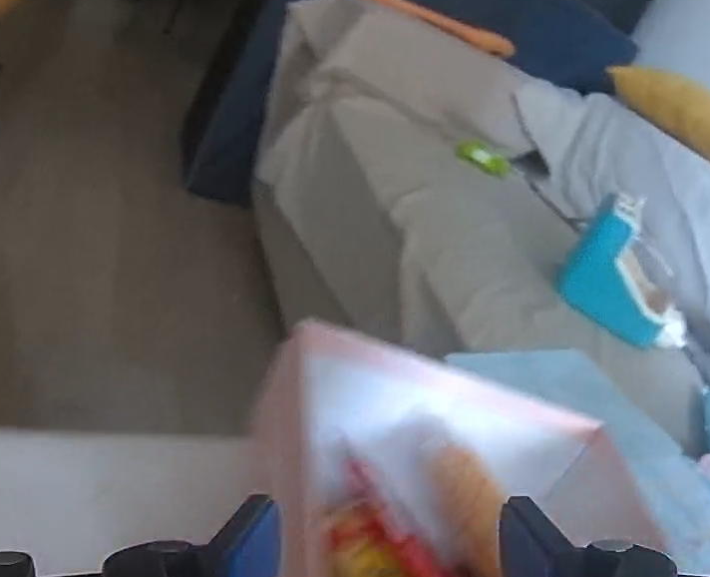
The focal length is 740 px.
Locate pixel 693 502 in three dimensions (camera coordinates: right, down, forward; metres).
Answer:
(0.351, 0.219, 0.697)

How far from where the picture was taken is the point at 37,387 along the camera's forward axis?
110.6cm

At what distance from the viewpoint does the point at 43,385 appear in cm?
111.2

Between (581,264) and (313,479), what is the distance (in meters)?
0.821

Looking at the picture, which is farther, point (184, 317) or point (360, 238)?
point (184, 317)

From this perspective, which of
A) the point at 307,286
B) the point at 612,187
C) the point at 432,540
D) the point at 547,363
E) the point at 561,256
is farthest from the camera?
the point at 612,187

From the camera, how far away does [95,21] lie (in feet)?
9.680

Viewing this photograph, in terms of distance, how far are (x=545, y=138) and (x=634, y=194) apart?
0.293 meters

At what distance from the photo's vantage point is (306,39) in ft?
5.506

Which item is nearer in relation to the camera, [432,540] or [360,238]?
[432,540]

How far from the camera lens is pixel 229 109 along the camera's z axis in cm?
183.1

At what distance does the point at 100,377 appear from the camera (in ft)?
3.920

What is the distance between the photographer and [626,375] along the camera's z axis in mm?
924

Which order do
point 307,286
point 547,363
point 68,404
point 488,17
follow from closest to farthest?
point 547,363 → point 68,404 → point 307,286 → point 488,17

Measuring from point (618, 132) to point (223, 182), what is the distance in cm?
99.3

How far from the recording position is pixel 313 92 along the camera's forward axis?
154.5 centimetres

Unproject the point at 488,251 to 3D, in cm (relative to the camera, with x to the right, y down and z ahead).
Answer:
(19.2, -5.5, 107.1)

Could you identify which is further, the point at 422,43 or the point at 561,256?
the point at 422,43

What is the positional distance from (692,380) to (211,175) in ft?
4.336

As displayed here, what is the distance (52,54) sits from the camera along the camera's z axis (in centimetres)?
236.5

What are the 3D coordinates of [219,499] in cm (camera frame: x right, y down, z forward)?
(-6.2, 9.6, 32.9)

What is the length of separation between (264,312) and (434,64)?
0.670 meters

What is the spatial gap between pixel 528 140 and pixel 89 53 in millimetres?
1693
